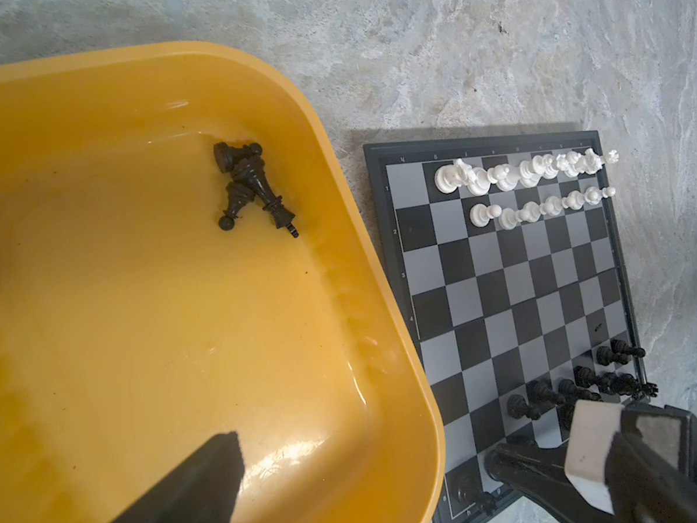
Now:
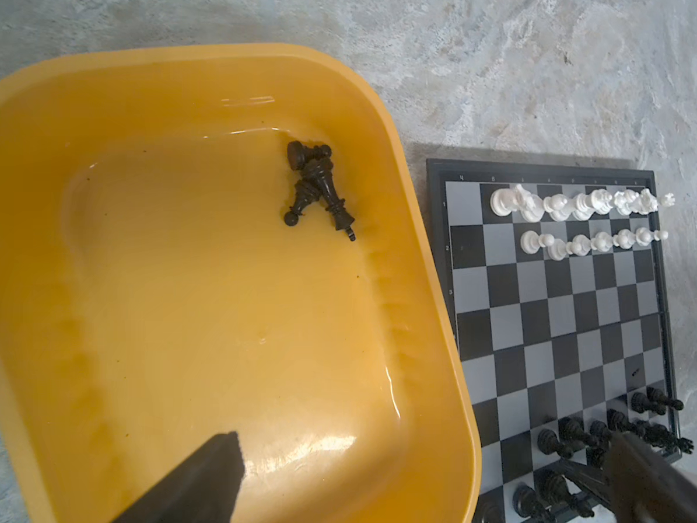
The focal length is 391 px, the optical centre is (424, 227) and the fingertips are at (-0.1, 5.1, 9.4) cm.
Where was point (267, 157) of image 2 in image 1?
[193, 163]
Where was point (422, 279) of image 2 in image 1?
[365, 268]
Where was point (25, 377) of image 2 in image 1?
out of view
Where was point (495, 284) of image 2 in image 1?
[448, 261]
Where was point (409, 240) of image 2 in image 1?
[347, 230]
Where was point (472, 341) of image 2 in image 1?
[430, 320]
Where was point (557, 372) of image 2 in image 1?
[520, 339]
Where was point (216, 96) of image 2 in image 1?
[124, 106]
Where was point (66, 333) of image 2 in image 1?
out of view
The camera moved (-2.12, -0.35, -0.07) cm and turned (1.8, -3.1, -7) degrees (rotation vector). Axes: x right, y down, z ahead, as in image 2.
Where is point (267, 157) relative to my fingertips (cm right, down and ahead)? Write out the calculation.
Match in image 1: (193, 163)
Lens distortion: small
With the camera's turn undone = (193, 163) rotated by (-1.8, 3.1, 7) degrees = (230, 152)
Disparity in x = 230 − 267 = -37 px
Pixels from centre = 230 − 424 = -194 px
Depth = (focal length × move right − pixels from centre × move ahead) ÷ disparity = (391 × (-2.12) − (-194) × (-0.07)) ÷ (-37) = (-828.92 − 13.58) ÷ (-37) = -842.5 ÷ (-37) = 22.8 cm
Right of the camera ≈ -9.2 cm
Down from the camera ≈ -3.8 cm
Offset = (right, down, depth) − fingertips = (-9.2, -3.8, 22.8) − (-0.1, 5.1, 9.4) = (-9.1, -8.9, 13.4) cm
Would the fingertips close on that exact spot? no
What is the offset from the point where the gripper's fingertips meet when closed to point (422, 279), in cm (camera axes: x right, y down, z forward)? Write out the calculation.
Match in image 1: (365, 268)
Lens distortion: small
With the camera's turn undone = (365, 268) rotated by (-1.8, 3.1, 7) degrees = (381, 274)
Disparity in x = 381 − 422 = -41 px
Pixels from centre = 381 − 424 = -43 px
Depth = (focal length × move right − pixels from centre × move ahead) ÷ disparity = (391 × (-2.12) − (-43) × (-0.07)) ÷ (-41) = (-828.92 − 3.01) ÷ (-41) = -831.93 ÷ (-41) = 20.3 cm
Right of the camera ≈ -0.1 cm
Down from the camera ≈ 2.5 cm
Offset = (right, down, depth) − fingertips = (-0.1, 2.5, 20.3) − (-0.1, 5.1, 9.4) = (0.0, -2.6, 10.9) cm
Would the fingertips close on that exact spot? no
